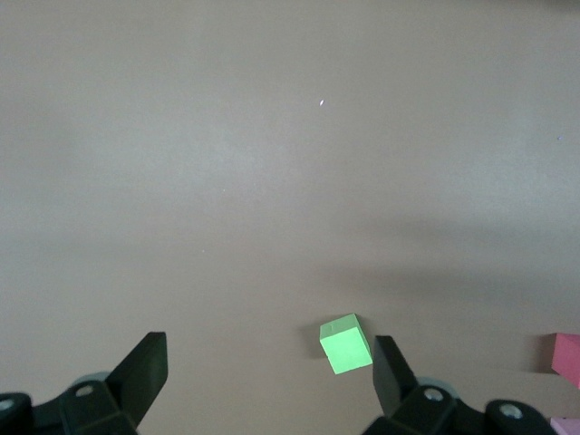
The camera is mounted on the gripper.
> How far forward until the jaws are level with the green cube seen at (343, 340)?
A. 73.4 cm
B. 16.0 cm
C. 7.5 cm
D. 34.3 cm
D
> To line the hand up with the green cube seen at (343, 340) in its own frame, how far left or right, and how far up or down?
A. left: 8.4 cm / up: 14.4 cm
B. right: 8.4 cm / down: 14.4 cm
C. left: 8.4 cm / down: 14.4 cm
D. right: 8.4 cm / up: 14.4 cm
B
